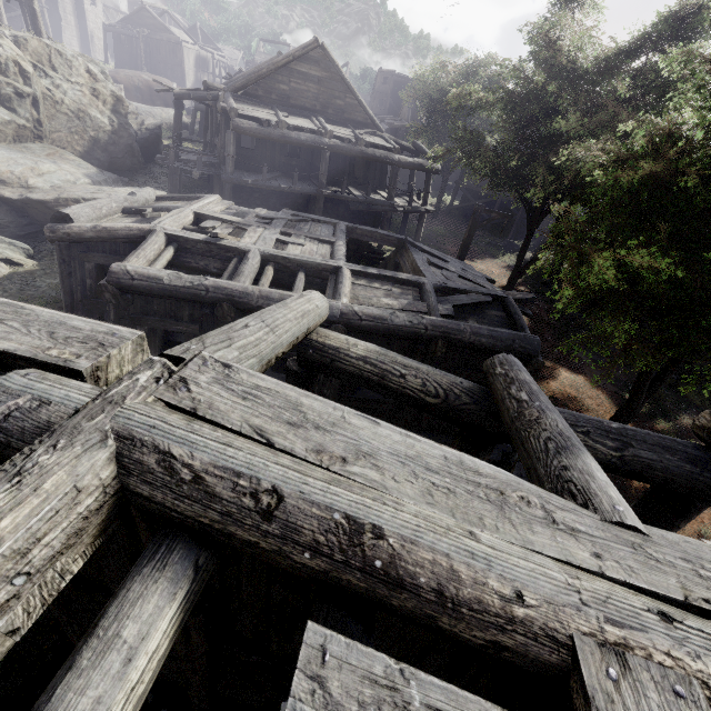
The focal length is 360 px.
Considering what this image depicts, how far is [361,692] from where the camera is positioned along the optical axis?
1.02m

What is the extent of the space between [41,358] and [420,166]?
72.0 feet

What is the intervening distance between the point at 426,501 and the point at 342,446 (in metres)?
0.42

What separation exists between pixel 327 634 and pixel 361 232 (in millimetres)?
12934

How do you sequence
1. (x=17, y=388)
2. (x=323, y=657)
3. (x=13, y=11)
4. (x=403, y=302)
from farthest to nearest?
(x=13, y=11)
(x=403, y=302)
(x=17, y=388)
(x=323, y=657)

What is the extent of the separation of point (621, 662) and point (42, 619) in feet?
22.9

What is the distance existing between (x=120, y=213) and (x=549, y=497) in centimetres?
1232

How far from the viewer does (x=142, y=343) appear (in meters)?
1.96

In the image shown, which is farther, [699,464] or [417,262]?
[417,262]

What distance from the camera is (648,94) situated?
1398cm

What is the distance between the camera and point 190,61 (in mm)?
51250

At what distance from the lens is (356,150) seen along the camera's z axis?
60.4ft

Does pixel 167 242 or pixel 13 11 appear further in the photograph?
pixel 13 11

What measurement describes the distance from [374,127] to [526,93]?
28.7 feet

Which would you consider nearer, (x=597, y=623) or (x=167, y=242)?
(x=597, y=623)

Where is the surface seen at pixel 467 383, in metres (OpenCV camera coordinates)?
(1.23, 0.31, 3.92)

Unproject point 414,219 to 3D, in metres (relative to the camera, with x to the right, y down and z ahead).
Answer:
(5.12, -11.72, 30.62)

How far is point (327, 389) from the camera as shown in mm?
8102

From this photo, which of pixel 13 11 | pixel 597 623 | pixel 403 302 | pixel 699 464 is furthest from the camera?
pixel 13 11

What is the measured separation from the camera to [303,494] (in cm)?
131

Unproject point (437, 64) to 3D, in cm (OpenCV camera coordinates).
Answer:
(560, -1991, 2436)

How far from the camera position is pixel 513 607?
3.87 ft

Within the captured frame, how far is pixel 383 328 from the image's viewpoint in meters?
7.30
